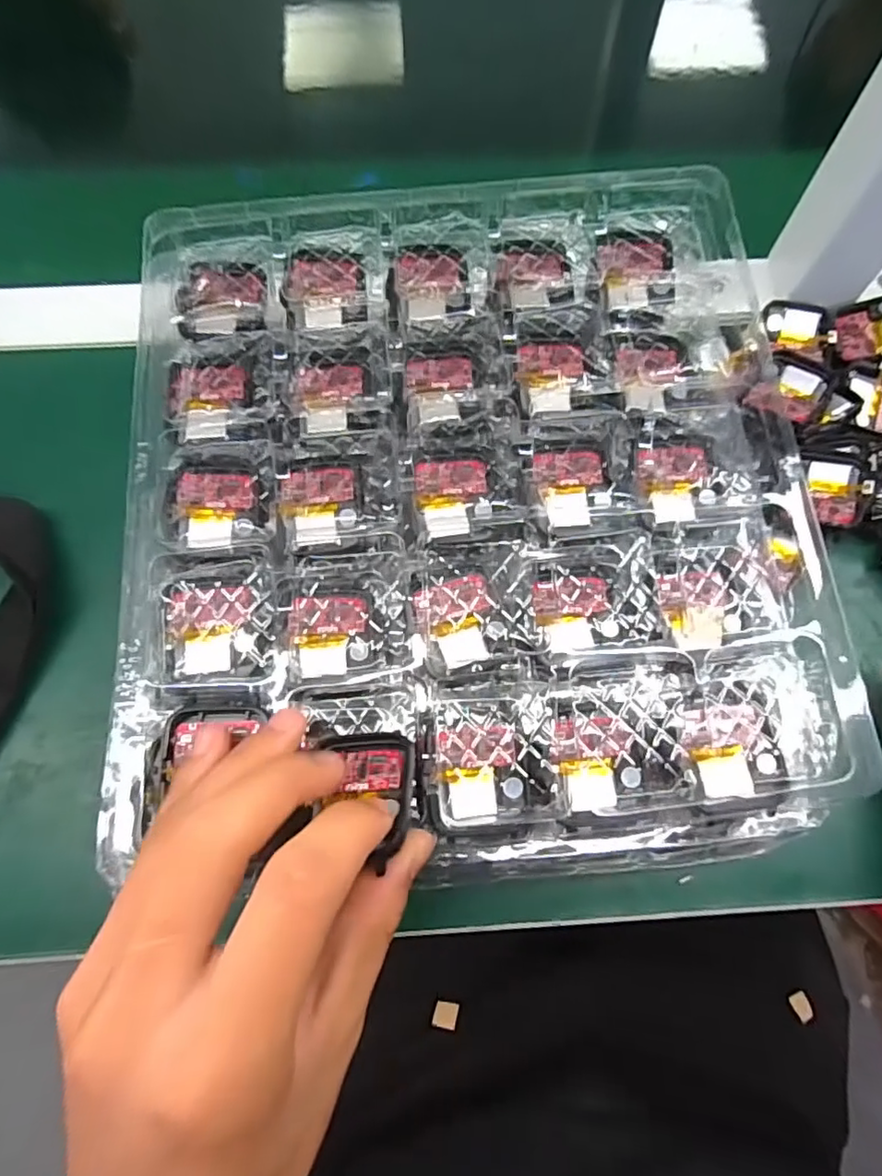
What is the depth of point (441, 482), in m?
0.235
